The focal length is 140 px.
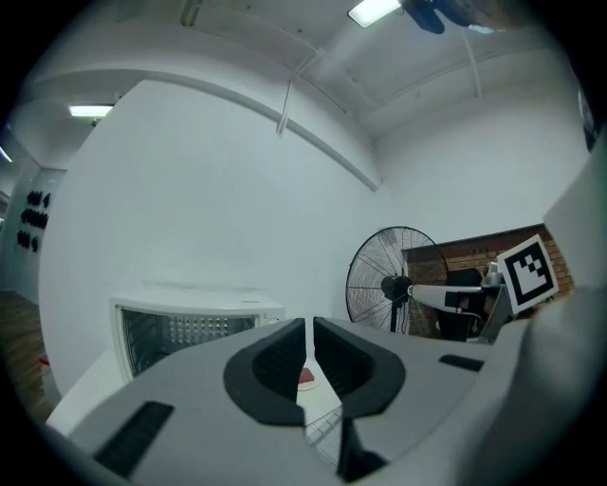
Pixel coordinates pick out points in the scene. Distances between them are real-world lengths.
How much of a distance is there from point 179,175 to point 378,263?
3.565ft

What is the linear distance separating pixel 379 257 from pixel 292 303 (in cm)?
56.3

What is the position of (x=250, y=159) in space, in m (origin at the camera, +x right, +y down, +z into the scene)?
(-0.279, -0.446, 0.646)

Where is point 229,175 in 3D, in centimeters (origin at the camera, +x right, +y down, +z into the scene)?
(-34.4, -32.7, 57.1)

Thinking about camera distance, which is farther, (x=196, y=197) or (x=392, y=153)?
(x=392, y=153)

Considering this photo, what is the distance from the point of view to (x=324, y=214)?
0.92m

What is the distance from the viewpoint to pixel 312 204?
0.87 metres

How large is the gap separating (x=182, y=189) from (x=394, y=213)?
5.796 ft

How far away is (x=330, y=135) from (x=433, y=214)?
124.1 cm

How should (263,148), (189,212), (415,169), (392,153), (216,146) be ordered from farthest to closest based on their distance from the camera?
(392,153)
(415,169)
(263,148)
(216,146)
(189,212)

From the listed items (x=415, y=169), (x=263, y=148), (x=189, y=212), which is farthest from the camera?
(x=415, y=169)

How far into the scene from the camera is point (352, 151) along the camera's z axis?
1.25 metres

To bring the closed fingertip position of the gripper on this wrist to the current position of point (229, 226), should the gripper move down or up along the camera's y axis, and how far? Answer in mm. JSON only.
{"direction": "up", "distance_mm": 137}

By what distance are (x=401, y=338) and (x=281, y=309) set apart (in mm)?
328

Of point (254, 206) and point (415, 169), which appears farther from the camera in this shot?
point (415, 169)

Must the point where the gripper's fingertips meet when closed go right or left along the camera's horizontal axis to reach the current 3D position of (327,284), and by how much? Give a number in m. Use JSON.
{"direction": "right", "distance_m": 0.128}

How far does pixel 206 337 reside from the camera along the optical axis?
0.41 metres

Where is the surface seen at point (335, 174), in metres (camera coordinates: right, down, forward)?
(0.247, -0.593, 1.086)

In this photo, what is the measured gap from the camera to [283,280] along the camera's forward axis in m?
0.67

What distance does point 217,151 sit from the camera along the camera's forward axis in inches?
21.27

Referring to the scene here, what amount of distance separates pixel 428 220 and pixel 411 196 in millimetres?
328

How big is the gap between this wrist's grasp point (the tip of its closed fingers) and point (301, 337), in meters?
0.02

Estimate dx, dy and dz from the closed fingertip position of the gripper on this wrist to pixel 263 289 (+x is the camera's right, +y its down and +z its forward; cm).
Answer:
(-19.2, 13.4, 49.2)

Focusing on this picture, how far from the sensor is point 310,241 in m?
0.81

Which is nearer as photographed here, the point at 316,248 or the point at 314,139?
the point at 316,248

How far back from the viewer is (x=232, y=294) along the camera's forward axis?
45.8 cm

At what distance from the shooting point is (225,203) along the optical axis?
54.8 centimetres
